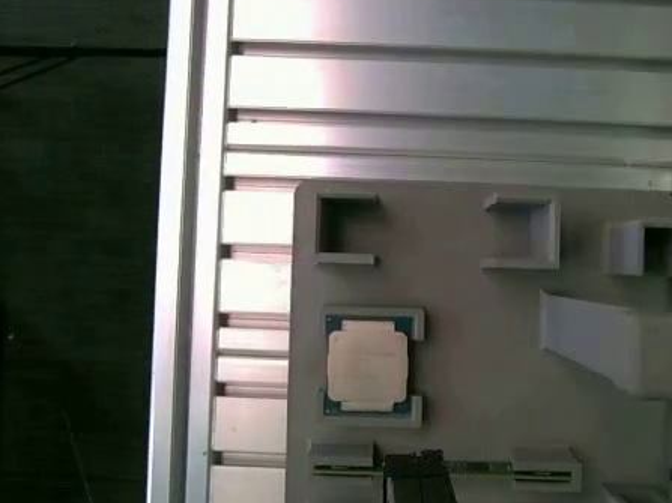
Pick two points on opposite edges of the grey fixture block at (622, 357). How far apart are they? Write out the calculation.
Real span ≈ 2.7 cm
Edges: (618, 386), (629, 308)
Span in pixels = √((629 - 618)² + (386 - 308)²) = 79 px
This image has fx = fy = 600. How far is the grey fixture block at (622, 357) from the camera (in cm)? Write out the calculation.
Distance from the camera = focal length × real span / span in pixels = 600 × 2.7 / 79 = 20.5 cm
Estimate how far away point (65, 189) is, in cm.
119.2
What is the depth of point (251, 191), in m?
0.349
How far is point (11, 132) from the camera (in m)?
1.198
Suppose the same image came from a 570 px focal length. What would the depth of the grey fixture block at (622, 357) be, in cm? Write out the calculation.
Distance from the camera = focal length × real span / span in pixels = 570 × 2.7 / 79 = 19.5 cm
